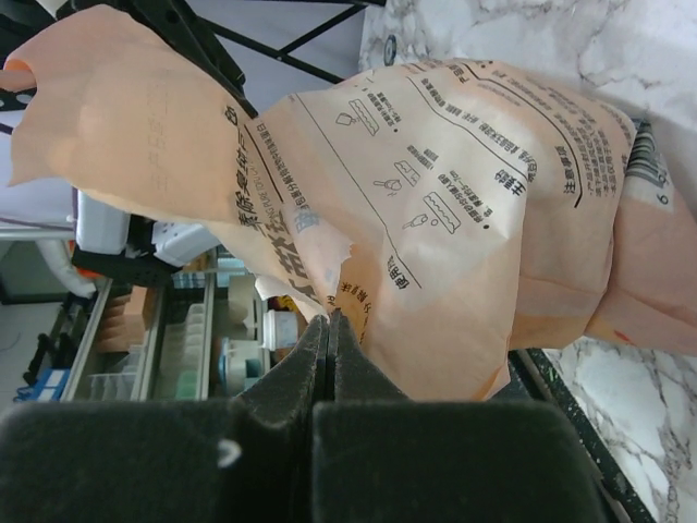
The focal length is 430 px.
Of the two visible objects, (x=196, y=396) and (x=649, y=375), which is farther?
(x=196, y=396)

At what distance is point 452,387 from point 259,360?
2.344 meters

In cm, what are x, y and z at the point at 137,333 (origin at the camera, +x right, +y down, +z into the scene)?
(-118.2, 38.8, 235.1)

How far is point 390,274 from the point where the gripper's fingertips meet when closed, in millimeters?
26

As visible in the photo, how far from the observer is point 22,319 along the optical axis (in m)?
2.735

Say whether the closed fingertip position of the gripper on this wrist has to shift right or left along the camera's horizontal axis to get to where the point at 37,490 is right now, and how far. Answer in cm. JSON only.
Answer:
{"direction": "left", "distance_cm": 1.6}

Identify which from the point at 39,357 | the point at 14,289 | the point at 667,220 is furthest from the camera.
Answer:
the point at 14,289

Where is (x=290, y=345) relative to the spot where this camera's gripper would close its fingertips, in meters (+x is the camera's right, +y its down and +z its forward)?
(-0.128, 0.160, 0.787)

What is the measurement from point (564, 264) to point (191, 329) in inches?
103.38

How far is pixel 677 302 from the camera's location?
16.5cm

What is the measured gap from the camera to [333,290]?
0.492 feet

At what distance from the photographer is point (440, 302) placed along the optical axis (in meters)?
0.142

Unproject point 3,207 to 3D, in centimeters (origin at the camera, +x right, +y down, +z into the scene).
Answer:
(-63.4, -10.3, 77.0)

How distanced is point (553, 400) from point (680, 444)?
82 millimetres

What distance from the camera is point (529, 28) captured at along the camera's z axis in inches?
10.92

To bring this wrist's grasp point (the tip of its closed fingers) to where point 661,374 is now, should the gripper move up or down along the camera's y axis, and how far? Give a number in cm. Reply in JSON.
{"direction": "down", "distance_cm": 3.1}

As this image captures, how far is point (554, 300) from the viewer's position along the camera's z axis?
16.9 cm

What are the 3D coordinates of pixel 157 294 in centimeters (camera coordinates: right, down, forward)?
(-121.5, 19.4, 266.6)

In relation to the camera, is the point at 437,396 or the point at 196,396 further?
the point at 196,396

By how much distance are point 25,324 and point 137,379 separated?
1.148m

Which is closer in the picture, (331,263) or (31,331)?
(331,263)

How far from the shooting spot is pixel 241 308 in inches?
106.74

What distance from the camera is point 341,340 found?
0.368 ft

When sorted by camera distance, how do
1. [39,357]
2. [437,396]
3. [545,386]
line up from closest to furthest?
[437,396] < [545,386] < [39,357]

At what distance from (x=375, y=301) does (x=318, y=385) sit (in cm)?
6.6

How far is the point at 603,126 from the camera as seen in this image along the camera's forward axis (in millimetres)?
178

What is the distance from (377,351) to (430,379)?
0.064 ft
